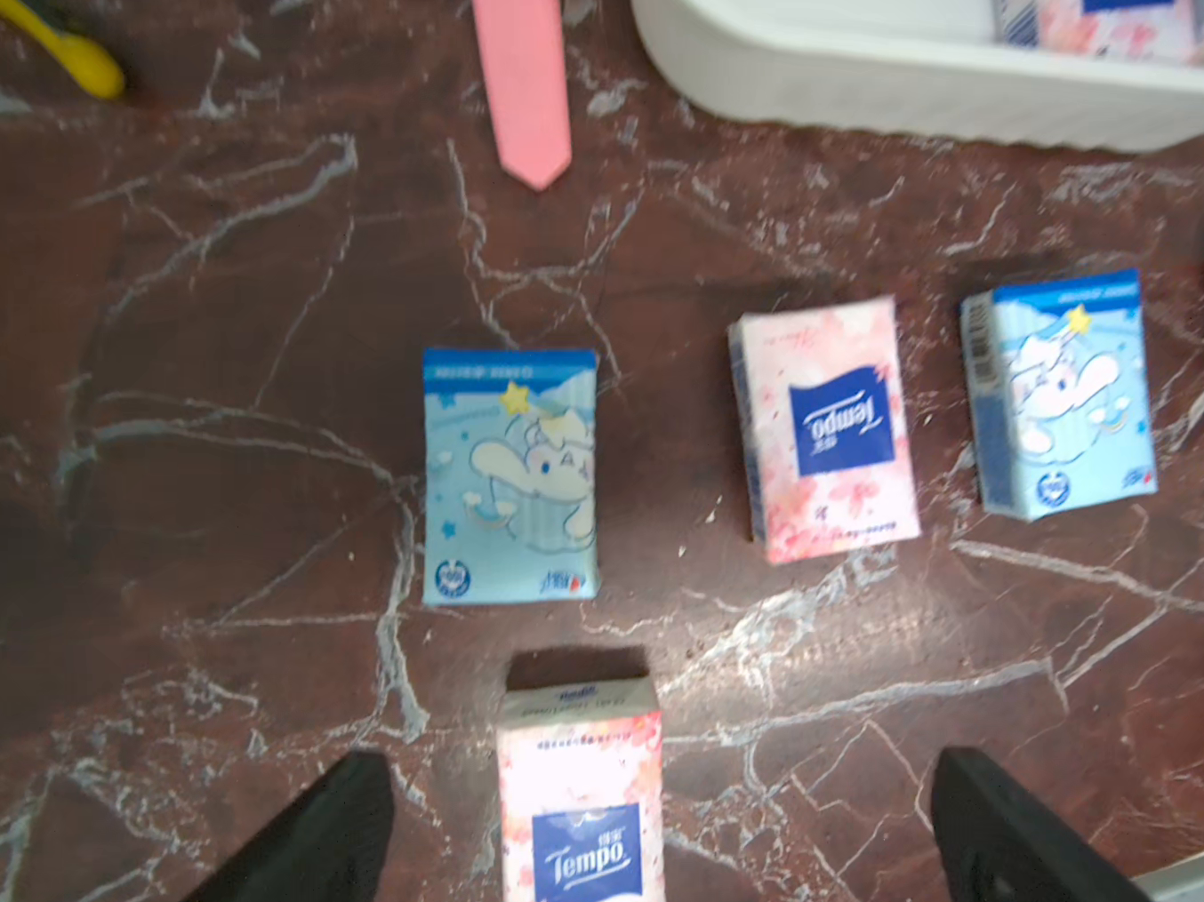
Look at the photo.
When the pink Tempo pack at 818,388 is pulled away from the teal pack at 510,403, which side of the pink Tempo pack at 818,388 goes last, right or left?
(A) right
(B) left
B
Which way does the pink Tempo pack at 818,388 travel if it's shoved inward, toward the photo's middle, left or right?
(A) right
(B) left
B
